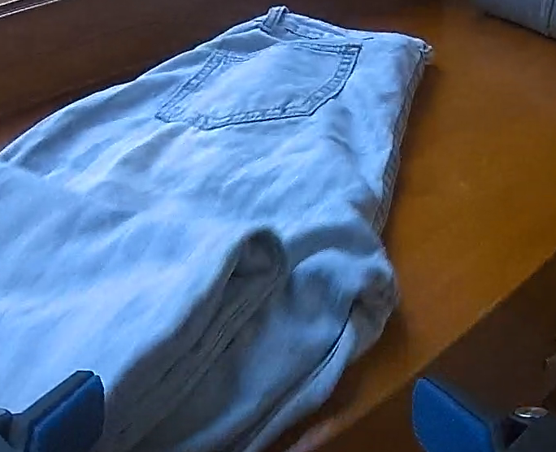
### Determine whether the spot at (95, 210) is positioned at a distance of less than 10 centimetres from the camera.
No

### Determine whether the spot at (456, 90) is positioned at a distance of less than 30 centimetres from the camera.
No

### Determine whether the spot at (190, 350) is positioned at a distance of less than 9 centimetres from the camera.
No

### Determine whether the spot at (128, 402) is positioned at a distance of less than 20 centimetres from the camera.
Yes

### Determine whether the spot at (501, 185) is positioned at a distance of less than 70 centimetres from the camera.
Yes

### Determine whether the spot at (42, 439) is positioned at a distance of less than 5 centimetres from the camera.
No

